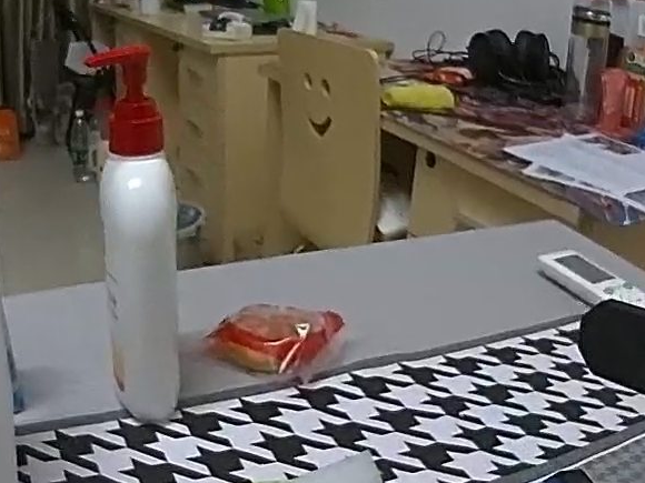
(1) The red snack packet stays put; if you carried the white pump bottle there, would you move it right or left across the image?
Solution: right
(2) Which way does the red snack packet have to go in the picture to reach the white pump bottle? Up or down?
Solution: up
